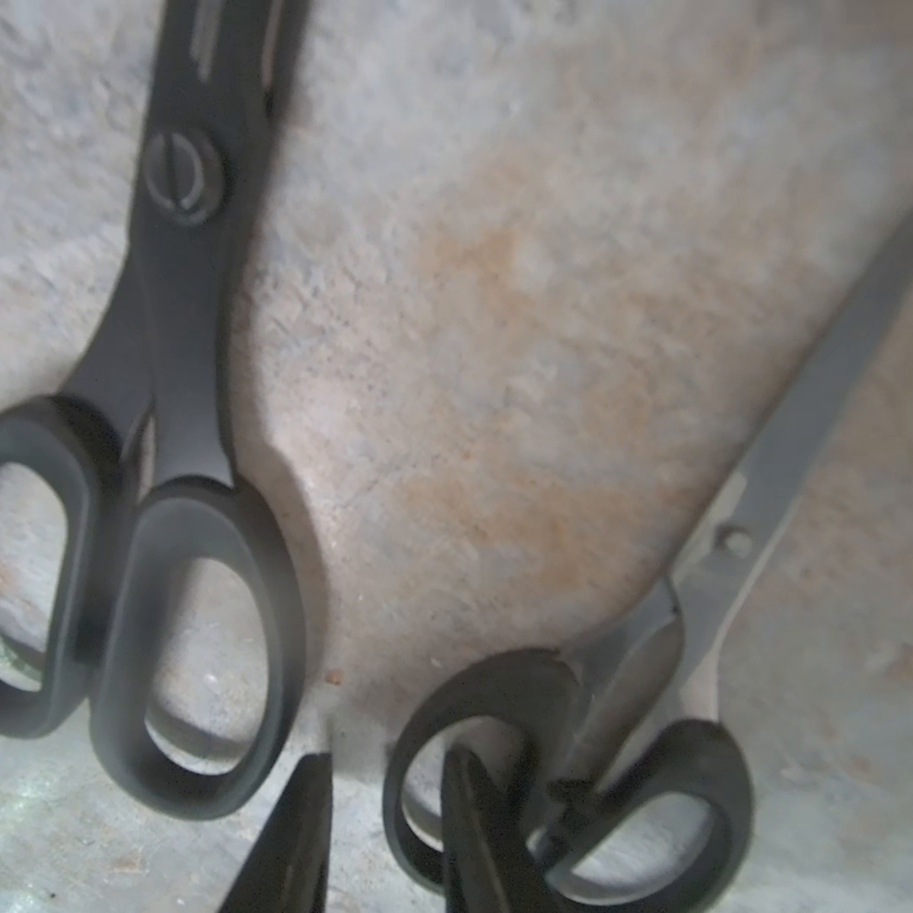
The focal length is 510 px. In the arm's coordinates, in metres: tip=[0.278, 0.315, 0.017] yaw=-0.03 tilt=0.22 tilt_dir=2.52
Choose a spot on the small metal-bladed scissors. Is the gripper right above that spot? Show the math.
Small metal-bladed scissors: pixel (618, 749)
Where the gripper would land: (393, 765)
Offset right in the picture ≈ 0.038 m
Offset up in the picture ≈ 0.012 m
Picture right, in the arm's axes = (cos(yaw), sin(yaw)) = (cos(-0.03), sin(-0.03)) = (1.000, -0.030)
Picture up, in the arm's axes = (-sin(yaw), cos(yaw)) = (0.030, 1.000)
Move = offset right * picture right + offset up * picture up = 0.038 * (1.000, -0.030) + 0.012 * (0.030, 1.000) = (0.038, 0.011) m
Target = tip + move = (0.278, 0.315) + (0.038, 0.011) = (0.316, 0.326) m
Length of the move = sqrt(0.038^2 + 0.011^2) = 0.040 m
Lined up (within 0.02 m)? 0.040 >= 0.02, so no
